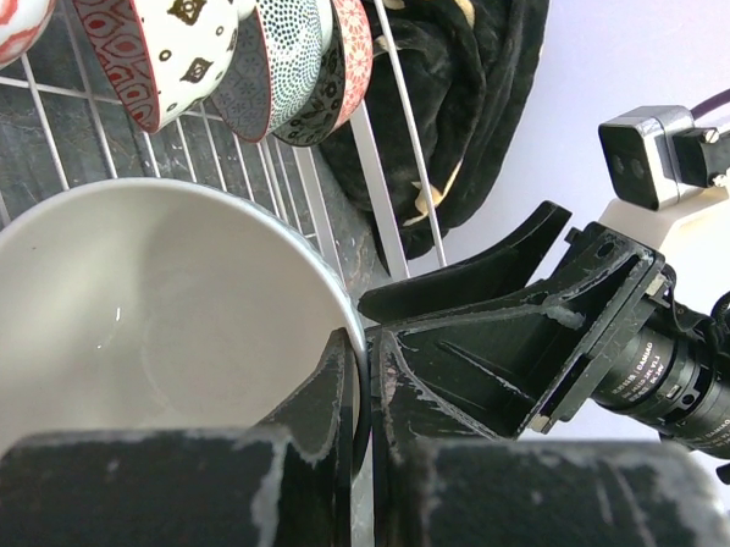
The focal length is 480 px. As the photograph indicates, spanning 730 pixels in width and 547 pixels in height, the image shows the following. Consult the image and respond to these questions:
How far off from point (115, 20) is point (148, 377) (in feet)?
0.559

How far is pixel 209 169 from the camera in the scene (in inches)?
13.65

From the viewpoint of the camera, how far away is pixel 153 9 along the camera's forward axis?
142 mm

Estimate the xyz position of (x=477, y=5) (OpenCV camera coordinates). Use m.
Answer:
(0.114, -0.270, 0.477)

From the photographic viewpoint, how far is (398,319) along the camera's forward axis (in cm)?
26.1

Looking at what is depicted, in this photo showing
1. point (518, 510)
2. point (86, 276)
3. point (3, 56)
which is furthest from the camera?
point (86, 276)

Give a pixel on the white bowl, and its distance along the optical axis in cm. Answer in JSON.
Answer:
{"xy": [132, 341], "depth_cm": 16.9}

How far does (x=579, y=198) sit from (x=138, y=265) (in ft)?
2.166

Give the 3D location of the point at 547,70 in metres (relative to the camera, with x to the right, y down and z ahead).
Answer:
(0.256, -0.285, 0.662)

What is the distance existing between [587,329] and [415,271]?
0.593 meters

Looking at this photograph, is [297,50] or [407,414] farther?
[297,50]

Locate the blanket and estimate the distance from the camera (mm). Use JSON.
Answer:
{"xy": [462, 97], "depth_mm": 497}

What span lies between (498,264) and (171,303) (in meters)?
0.164

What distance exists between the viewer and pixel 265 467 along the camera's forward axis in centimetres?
3.8

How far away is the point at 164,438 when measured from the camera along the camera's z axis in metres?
0.034

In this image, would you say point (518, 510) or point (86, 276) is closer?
point (518, 510)

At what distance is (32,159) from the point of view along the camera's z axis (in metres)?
0.223

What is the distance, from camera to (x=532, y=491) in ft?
0.101

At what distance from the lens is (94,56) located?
0.885 feet
